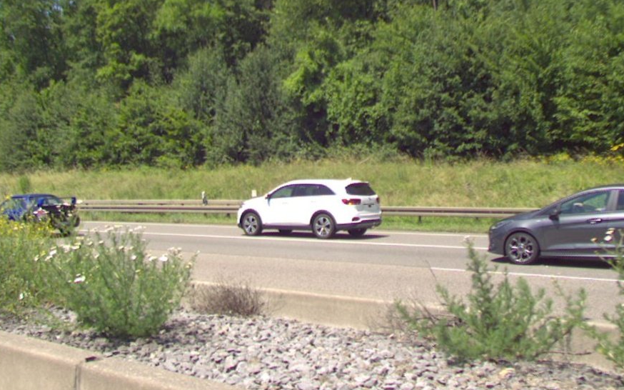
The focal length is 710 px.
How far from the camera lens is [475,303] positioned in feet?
30.2

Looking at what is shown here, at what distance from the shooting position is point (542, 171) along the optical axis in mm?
26905

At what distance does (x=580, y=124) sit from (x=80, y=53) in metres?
40.7

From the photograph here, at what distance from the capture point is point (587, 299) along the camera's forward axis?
30.6 ft

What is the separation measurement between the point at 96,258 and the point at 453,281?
740 cm

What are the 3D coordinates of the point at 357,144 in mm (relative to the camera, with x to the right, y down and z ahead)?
(2139, -2359, 34523)

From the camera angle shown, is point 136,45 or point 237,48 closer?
point 237,48

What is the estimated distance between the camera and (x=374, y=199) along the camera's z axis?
1952 centimetres

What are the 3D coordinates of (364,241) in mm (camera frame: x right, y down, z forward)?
(1430, 1271, 20218)

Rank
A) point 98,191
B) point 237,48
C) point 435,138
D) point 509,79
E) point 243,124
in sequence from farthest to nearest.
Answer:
point 237,48, point 98,191, point 243,124, point 435,138, point 509,79

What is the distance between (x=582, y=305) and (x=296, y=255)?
27.3ft

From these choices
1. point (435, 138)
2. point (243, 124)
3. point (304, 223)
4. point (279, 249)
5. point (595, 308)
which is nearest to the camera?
point (595, 308)

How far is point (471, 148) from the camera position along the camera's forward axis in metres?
29.7

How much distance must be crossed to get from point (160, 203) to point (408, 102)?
13.3 meters

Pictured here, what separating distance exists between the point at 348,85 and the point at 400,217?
16.2 m

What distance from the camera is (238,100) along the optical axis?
38.8 meters

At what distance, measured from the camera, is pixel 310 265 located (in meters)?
14.0

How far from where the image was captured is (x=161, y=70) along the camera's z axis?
4741cm

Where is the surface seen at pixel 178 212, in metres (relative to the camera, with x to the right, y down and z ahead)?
(-5.84, 0.75, 30.59)

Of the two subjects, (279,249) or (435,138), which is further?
(435,138)

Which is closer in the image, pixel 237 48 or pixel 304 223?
pixel 304 223

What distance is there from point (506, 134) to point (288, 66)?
15.7 meters

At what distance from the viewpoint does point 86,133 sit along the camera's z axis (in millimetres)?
45490
